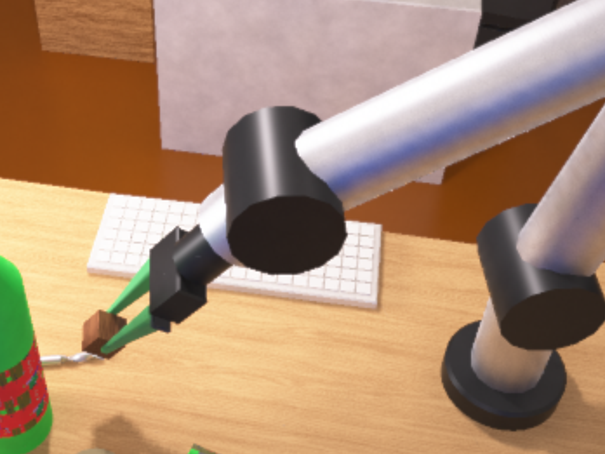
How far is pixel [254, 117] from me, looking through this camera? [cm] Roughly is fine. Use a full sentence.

In camera coordinates, pixel [254, 117] has a depth of 84 centimetres.

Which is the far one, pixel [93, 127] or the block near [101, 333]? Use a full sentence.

Between pixel [93, 127] and the block near [101, 333], the more distant from the lens is pixel [93, 127].

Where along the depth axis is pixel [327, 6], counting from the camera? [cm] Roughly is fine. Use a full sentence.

The estimated depth of pixel [327, 6] from the camera is 218 centimetres.

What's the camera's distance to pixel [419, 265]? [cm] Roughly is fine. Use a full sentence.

The distance between the lens and pixel [419, 265] is 124 centimetres.

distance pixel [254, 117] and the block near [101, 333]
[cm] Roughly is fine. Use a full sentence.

The direct distance between pixel [254, 117] and the block near [101, 333] works out to 30 centimetres.

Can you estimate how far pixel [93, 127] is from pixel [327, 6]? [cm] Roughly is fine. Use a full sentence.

Taking depth into account, pixel [327, 6] and pixel [93, 127] are 79 centimetres apart.

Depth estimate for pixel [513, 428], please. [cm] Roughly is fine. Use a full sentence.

Pixel [513, 428] has a depth from the camera of 108 centimetres.

